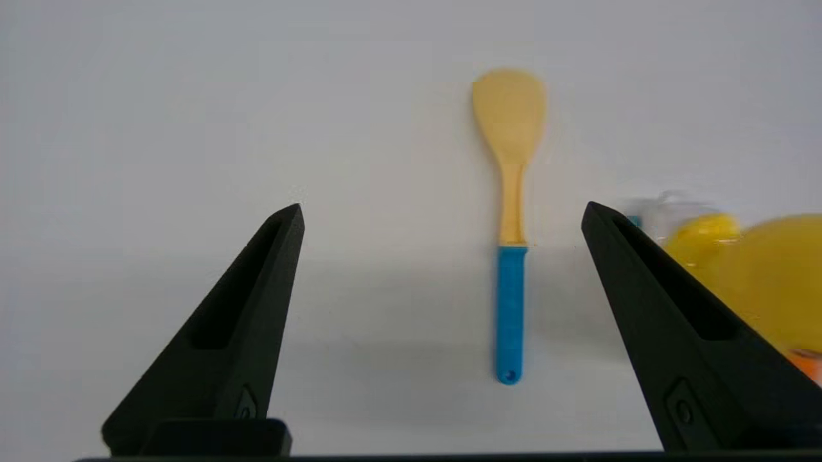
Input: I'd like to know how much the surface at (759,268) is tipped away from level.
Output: 78°
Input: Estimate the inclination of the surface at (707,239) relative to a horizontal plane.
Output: 38°
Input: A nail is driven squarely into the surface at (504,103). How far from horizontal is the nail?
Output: 85°
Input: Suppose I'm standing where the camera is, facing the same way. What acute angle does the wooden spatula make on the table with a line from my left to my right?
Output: 89°
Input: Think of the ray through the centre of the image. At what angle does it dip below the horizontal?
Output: 87°
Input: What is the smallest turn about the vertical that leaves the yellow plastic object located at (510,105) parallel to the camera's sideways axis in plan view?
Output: 89°
